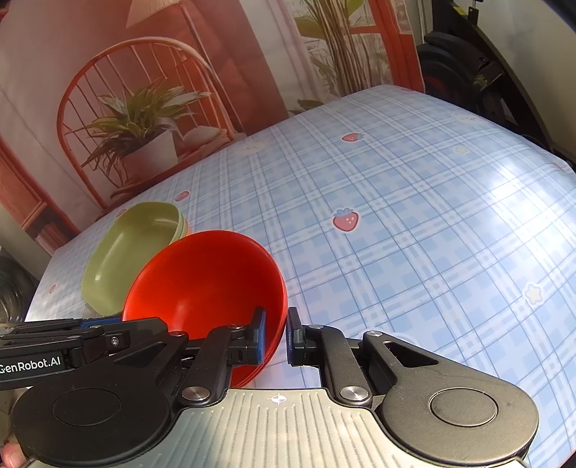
From where this photo was taken, how far away is pixel column 112, row 65 (cm)?
That's 38 cm.
Quick one: depth of pixel column 497, row 323 (cm)?
I'd say 13 cm.
Can you tell me which is farther away, pixel column 304, row 354 or pixel column 223, row 204?
Pixel column 223, row 204.
Tell me which of pixel column 470, row 358 and pixel column 179, row 316 sits nearer to the lens.
That would be pixel column 470, row 358.
how far is pixel column 179, row 316 from pixel column 304, row 354 in real life
(Unit: cm)
They're about 14 cm apart.
Looking at this photo, what's the depth of pixel column 176, row 145 (cm)?
Looks like 56 cm.
From pixel column 112, row 65, how far is pixel column 176, row 145 (cm)?
Around 26 cm.
